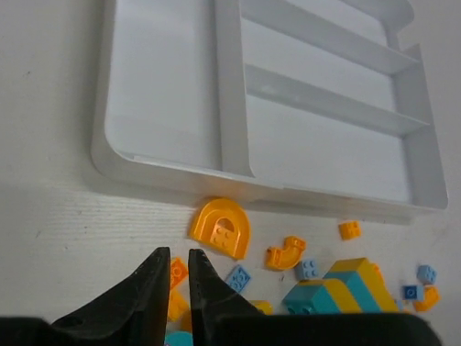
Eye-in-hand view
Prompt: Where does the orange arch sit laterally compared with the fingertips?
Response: right by 0.9 inches

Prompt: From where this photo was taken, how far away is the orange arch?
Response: 10.8 inches

